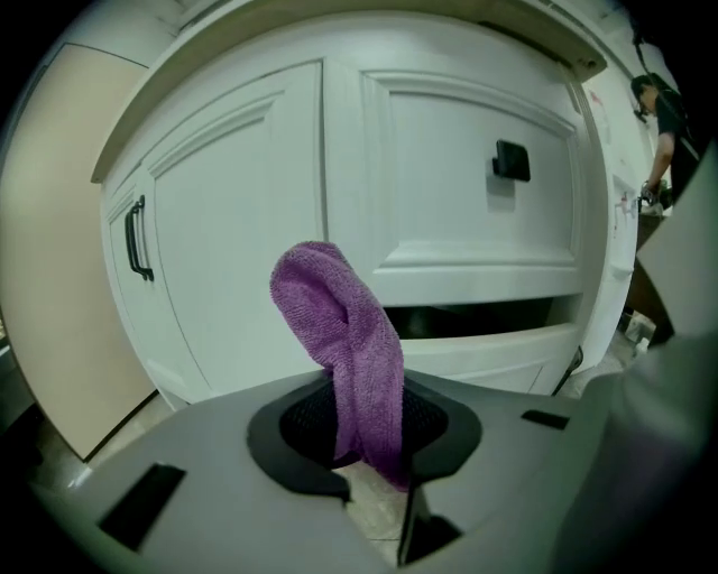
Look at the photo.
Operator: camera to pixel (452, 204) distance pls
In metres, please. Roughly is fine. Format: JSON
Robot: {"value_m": 0.11}
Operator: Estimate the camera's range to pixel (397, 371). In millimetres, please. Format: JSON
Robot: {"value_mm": 81}
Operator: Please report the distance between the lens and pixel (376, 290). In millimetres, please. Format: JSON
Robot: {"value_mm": 134}
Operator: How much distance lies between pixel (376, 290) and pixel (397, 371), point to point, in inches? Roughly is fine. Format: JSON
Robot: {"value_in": 3}
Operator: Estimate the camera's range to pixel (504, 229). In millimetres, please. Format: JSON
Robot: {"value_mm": 114}
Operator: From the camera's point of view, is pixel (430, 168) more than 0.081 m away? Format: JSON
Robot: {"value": true}
